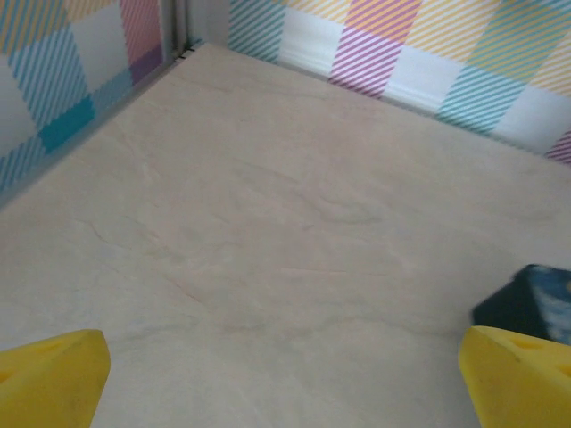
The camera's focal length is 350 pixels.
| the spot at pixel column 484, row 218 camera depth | 15.9 inches |
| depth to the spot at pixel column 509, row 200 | 17.0 inches |
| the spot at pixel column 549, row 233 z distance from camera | 16.0 inches |
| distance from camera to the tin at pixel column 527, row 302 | 10.1 inches |
